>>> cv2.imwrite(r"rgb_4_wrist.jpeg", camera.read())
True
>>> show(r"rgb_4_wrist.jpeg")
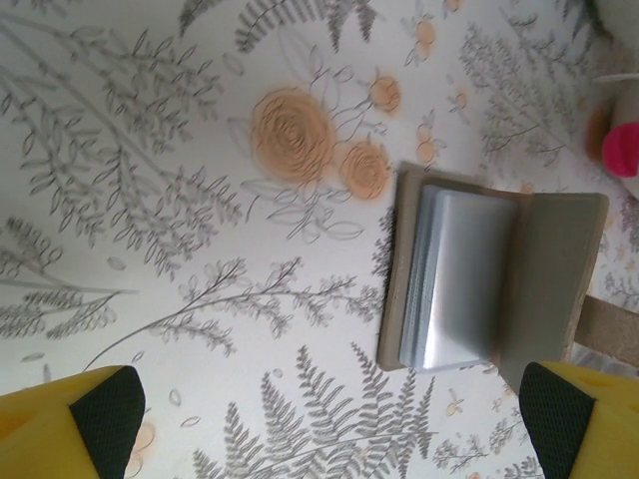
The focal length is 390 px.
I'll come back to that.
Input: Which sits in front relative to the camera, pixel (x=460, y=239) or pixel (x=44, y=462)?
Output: pixel (x=44, y=462)
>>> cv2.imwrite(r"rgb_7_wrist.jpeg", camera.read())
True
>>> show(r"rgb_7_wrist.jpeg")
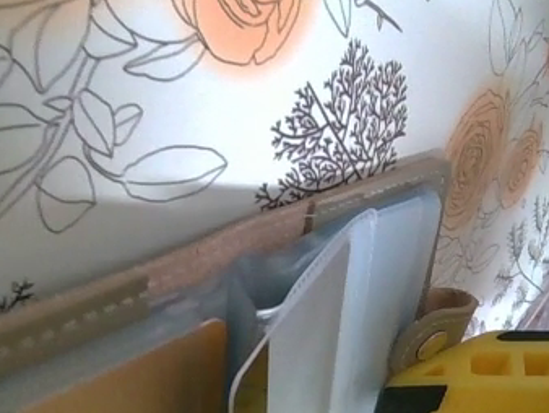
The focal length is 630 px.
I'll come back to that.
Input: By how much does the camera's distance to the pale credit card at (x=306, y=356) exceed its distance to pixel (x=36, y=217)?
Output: approx. 4.5 cm
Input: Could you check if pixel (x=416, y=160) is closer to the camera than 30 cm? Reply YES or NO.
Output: YES
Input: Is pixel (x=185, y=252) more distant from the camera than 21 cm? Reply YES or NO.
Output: NO
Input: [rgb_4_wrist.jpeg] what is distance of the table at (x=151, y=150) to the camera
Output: approx. 13.3 cm
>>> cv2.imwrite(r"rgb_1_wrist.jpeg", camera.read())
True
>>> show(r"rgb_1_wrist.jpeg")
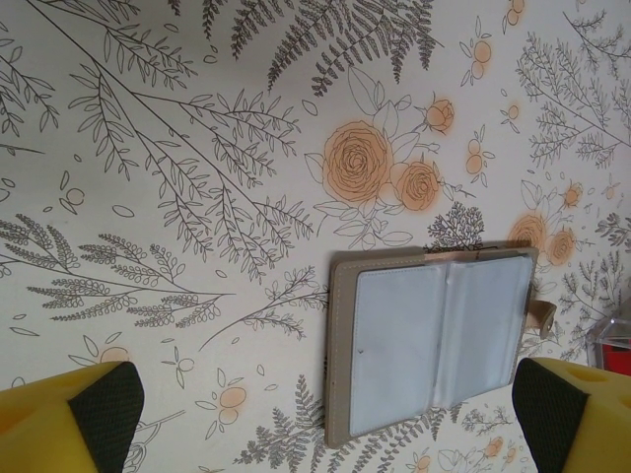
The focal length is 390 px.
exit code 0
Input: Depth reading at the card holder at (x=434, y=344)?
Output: approx. 22.6 cm
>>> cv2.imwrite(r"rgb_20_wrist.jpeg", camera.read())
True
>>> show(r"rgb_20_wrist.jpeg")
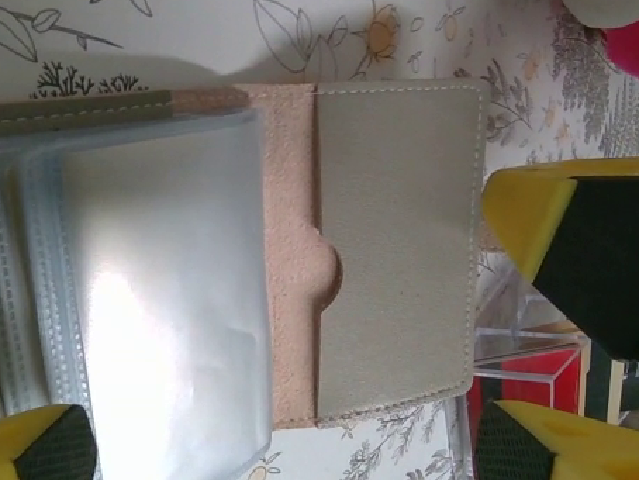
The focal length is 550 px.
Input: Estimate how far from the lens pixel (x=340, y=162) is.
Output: approx. 14.6 cm
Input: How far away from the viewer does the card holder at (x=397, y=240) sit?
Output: approx. 16.1 cm
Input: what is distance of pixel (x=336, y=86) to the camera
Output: approx. 14.1 cm
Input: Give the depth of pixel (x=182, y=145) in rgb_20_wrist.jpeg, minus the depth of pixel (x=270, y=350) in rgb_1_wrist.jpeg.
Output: -8.4 cm
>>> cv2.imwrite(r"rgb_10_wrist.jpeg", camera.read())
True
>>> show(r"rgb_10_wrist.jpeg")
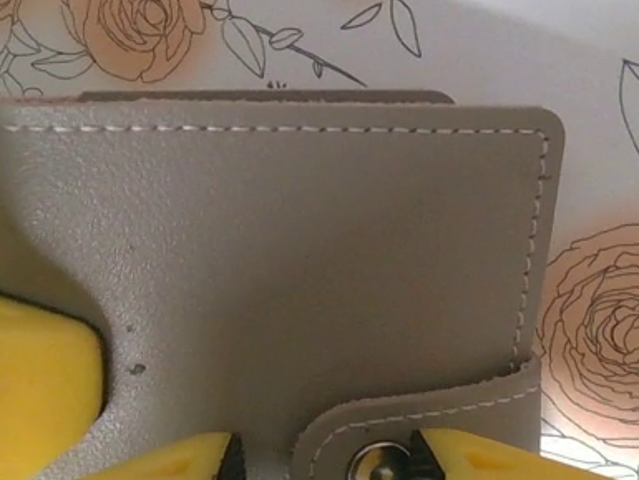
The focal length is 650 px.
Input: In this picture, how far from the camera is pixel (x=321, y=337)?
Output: approx. 8.9 cm
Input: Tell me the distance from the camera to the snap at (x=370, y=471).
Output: approx. 9.3 cm
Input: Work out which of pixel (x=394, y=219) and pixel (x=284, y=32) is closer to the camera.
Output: pixel (x=394, y=219)
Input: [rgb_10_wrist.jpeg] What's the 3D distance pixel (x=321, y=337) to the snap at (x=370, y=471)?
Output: approx. 2.1 cm
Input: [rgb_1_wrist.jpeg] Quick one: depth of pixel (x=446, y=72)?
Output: approx. 20.3 cm
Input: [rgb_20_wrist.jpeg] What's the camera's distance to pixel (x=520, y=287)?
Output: approx. 32.1 cm
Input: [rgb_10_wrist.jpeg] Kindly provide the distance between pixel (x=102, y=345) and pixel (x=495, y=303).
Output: approx. 5.6 cm
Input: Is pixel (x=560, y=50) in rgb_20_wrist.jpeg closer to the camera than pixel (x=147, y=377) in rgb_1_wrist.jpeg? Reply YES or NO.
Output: NO
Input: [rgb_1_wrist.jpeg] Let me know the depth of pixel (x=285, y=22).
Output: approx. 16.1 cm
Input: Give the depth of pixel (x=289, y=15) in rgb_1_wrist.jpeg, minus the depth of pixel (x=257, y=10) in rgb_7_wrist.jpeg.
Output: 6.4 cm
